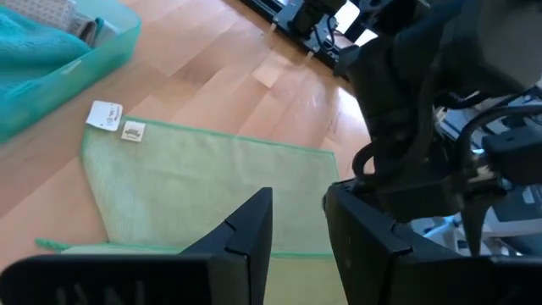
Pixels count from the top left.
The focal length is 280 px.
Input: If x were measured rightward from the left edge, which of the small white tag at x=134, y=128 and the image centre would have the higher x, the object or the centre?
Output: the centre
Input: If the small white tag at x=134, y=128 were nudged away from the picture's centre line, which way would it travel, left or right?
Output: left
